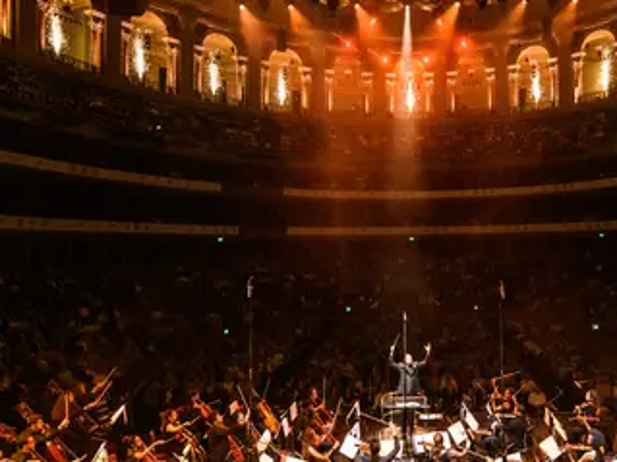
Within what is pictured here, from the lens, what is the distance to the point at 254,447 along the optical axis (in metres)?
9.83

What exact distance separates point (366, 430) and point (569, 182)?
48.2ft

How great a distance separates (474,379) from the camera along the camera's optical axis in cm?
1671

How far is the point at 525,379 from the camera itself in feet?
53.3

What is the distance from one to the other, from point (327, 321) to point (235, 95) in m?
10.7

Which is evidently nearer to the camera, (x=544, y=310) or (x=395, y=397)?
(x=395, y=397)

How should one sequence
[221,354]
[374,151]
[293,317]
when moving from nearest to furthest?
[221,354] < [293,317] < [374,151]

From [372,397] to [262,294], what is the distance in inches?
334

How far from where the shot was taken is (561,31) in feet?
86.1

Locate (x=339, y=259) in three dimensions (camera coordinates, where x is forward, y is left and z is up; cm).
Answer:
(3028, -142, -126)

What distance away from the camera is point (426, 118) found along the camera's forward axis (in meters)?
28.6

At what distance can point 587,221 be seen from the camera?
84.8 feet

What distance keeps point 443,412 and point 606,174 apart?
1288 cm

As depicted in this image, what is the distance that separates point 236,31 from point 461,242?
1276cm

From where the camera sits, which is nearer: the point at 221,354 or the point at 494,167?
the point at 221,354

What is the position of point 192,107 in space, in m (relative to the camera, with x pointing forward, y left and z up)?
(26.09, 4.09, 4.50)

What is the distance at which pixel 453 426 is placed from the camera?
1095 cm

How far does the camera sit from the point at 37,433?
32.1 ft

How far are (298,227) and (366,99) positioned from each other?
251 inches

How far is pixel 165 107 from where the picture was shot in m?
24.7

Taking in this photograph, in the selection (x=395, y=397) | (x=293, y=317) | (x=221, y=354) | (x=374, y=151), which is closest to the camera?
(x=395, y=397)

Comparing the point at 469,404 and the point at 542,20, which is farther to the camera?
the point at 542,20

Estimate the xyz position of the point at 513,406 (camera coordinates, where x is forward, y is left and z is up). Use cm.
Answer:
(1286, -393, -339)
